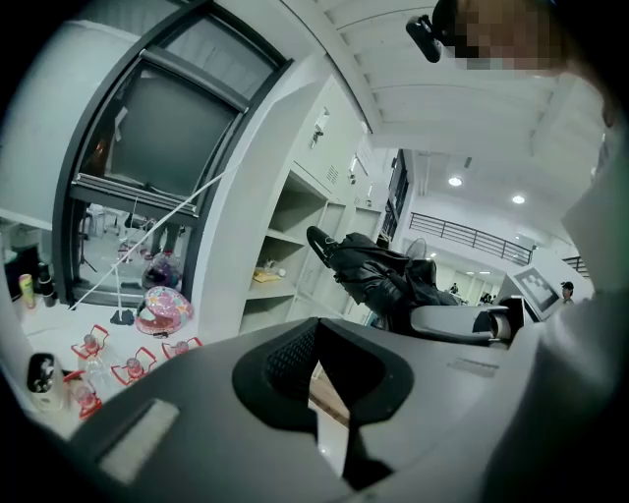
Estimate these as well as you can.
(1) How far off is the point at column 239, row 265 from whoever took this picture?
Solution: Around 17.6 in.
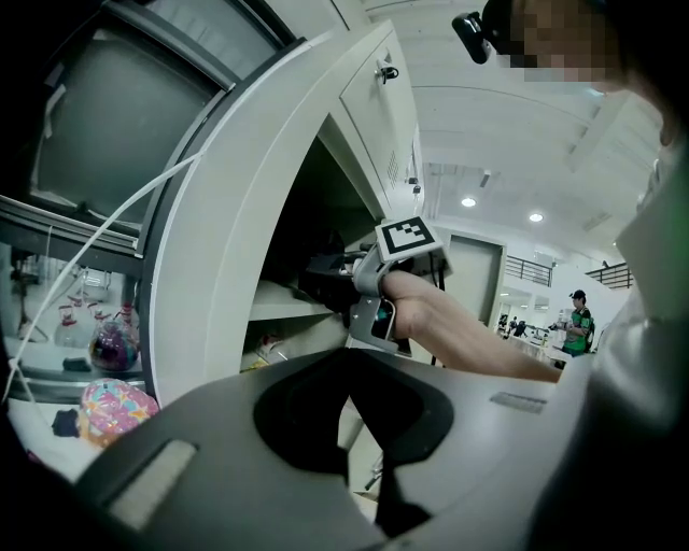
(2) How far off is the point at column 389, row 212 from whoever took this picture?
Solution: Around 13.1 in.
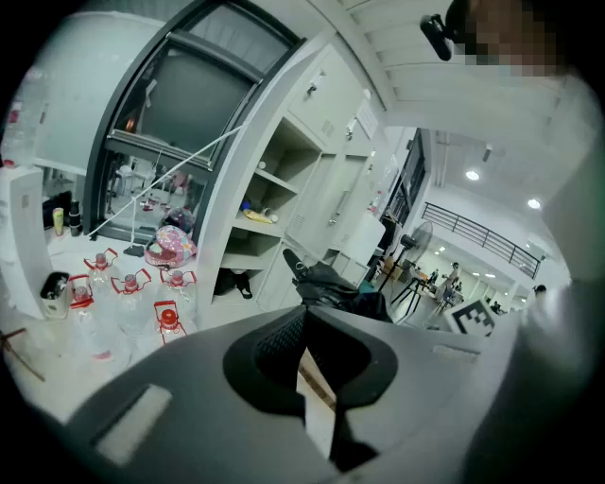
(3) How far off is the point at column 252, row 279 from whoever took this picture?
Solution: Around 32.1 in.
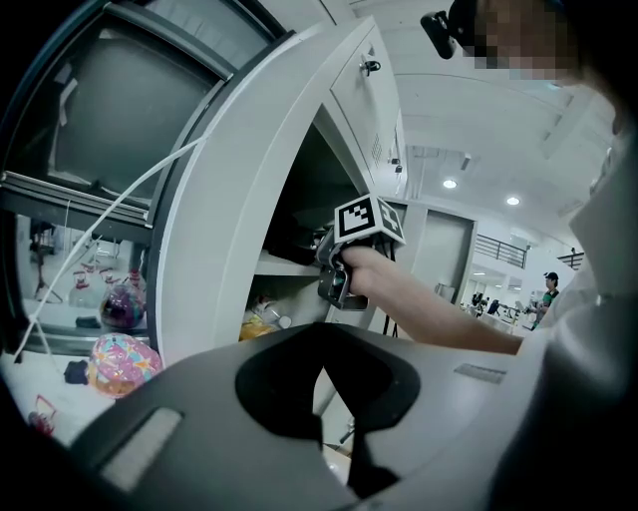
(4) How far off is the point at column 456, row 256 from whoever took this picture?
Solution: Around 9.4 in.
